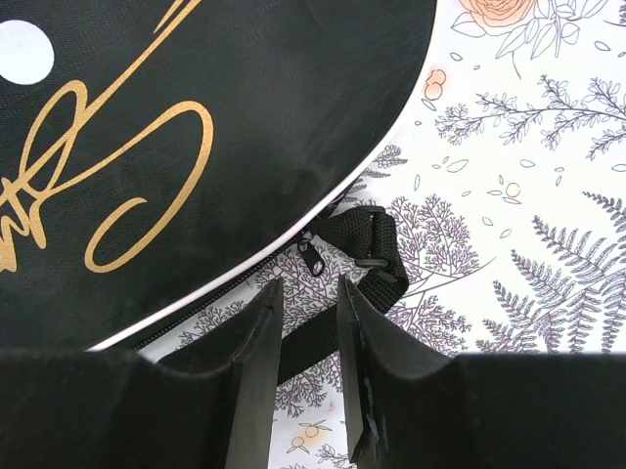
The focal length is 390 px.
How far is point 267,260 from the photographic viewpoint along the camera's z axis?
0.571 feet

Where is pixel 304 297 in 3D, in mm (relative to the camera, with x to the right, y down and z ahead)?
(-4, 28, 181)

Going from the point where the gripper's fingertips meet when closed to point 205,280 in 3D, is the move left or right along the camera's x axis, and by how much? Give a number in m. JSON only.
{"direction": "left", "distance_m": 0.040}

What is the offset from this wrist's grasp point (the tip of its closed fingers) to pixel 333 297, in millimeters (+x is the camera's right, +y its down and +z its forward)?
(11, 9, 34)

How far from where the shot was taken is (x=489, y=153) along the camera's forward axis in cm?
18.0

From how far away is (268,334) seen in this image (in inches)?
3.97

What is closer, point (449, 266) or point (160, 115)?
point (160, 115)

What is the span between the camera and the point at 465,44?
16.8cm

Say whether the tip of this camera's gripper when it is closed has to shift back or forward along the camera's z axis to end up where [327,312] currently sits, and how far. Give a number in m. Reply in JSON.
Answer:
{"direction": "forward", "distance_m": 0.033}

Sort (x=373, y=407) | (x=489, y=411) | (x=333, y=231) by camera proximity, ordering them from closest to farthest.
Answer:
(x=489, y=411), (x=373, y=407), (x=333, y=231)

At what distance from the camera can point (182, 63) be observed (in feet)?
0.416

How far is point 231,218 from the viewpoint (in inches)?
5.54

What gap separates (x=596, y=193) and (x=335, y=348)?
0.500 feet

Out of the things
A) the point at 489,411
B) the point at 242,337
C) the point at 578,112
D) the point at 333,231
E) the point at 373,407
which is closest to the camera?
the point at 489,411

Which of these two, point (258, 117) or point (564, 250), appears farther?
point (564, 250)

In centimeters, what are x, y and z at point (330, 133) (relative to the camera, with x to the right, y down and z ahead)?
(0.6, -3.9, 14.1)

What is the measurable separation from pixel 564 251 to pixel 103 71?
21.9cm

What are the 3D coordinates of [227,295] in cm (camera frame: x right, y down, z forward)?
(-3.9, 2.6, 17.6)

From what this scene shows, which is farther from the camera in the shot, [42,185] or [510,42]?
[510,42]

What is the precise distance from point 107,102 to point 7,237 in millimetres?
58

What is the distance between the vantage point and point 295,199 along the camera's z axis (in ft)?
0.474

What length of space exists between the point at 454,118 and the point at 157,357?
0.175 metres

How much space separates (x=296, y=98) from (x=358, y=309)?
77 millimetres

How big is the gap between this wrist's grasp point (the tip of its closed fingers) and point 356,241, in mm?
28

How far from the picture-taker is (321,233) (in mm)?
161

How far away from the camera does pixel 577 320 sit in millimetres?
206
